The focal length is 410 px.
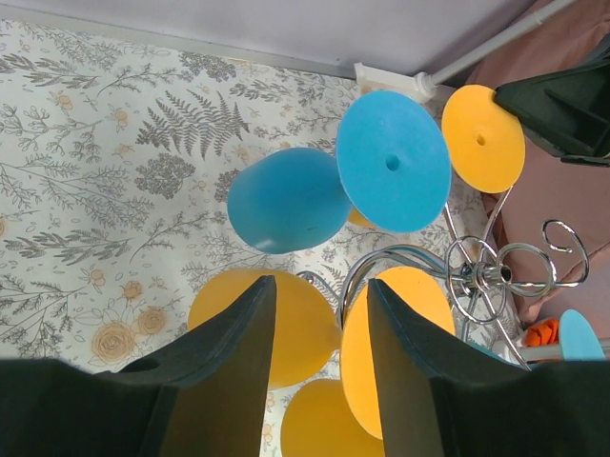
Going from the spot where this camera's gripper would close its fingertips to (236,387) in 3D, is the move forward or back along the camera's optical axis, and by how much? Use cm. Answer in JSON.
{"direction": "back", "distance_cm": 6.5}

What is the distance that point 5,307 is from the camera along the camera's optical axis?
1.285ft

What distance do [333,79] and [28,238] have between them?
517 millimetres

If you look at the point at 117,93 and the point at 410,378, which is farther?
the point at 117,93

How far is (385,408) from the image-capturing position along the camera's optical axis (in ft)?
0.342

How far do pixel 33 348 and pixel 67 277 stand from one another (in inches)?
2.82

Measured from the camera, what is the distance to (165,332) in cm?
45.6

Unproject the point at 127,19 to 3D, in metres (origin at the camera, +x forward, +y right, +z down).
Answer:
(0.536, -0.226, -0.267)

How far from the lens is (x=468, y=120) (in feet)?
0.892

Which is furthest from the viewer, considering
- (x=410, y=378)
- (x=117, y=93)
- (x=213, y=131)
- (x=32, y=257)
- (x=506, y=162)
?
(x=213, y=131)

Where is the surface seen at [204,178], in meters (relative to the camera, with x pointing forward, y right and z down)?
(0.534, -0.128, -0.064)

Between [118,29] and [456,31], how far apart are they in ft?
1.830

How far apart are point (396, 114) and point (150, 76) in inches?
16.81

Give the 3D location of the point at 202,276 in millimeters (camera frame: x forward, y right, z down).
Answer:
(496, -121, 57)

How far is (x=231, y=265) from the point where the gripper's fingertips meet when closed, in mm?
383

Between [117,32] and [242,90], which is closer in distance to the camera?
[117,32]

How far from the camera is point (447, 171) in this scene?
0.224 m

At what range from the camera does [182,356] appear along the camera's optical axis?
0.080m

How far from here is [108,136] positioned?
0.486 meters

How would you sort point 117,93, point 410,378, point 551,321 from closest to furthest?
point 410,378 → point 117,93 → point 551,321

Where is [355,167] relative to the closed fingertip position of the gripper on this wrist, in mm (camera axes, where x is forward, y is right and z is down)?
(51, 18, -50)

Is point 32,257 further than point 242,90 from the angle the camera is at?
No

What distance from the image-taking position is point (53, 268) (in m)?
0.420

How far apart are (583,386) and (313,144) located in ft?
2.082

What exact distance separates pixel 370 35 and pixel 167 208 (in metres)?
0.450

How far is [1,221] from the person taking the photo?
1.344 feet

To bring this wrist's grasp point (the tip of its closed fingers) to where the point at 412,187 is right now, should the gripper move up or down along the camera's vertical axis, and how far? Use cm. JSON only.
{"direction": "up", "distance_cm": 4.2}
